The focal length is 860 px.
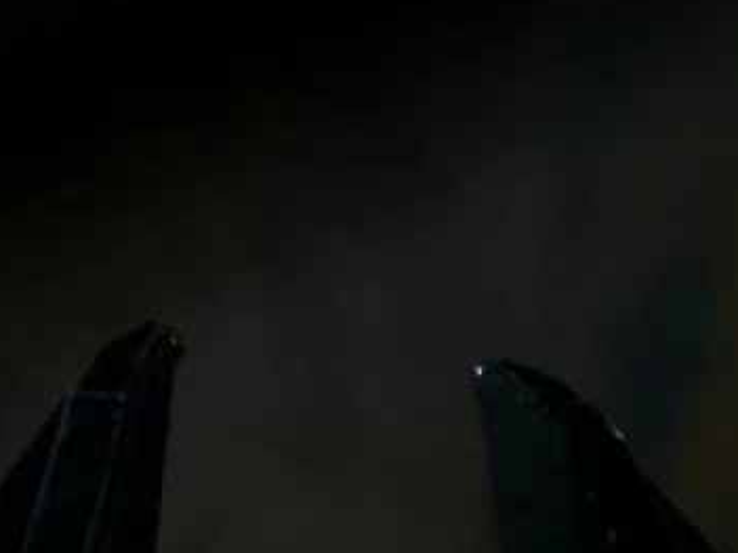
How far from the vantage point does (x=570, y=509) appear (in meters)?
0.089

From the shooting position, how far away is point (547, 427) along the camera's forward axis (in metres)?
0.097

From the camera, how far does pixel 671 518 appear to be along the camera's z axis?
84 mm

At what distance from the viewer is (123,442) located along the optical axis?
0.272 ft

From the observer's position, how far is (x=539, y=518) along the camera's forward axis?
0.321 feet
